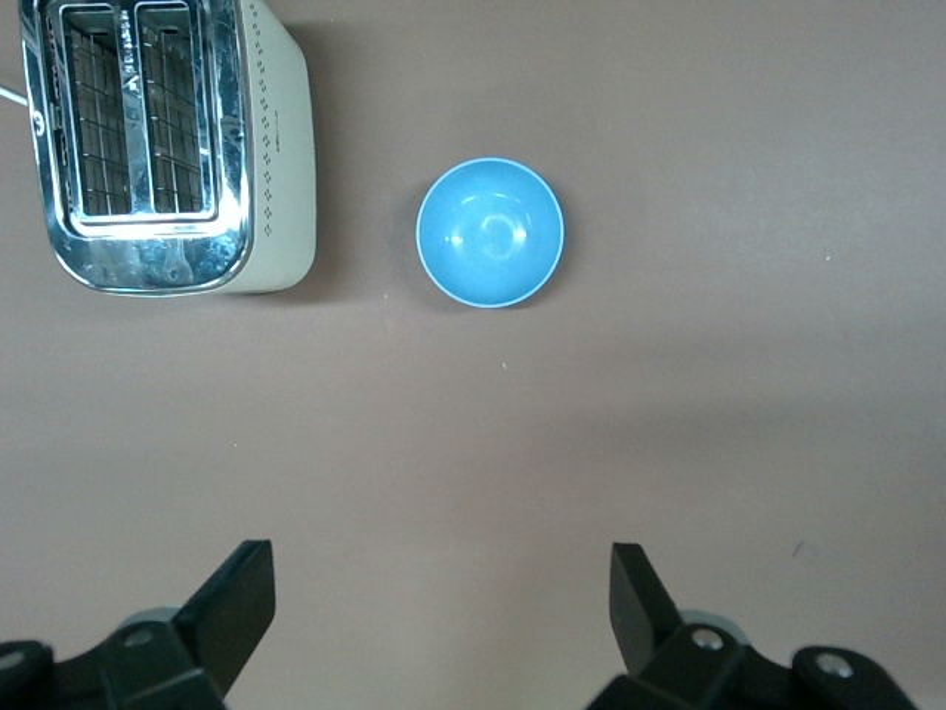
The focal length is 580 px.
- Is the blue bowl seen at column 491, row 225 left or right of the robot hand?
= right
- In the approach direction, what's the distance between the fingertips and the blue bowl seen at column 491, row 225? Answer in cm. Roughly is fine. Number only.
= 41
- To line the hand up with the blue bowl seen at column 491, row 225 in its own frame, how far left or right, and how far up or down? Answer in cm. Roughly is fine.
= right: 2, then up: 16
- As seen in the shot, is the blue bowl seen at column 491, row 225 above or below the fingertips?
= above
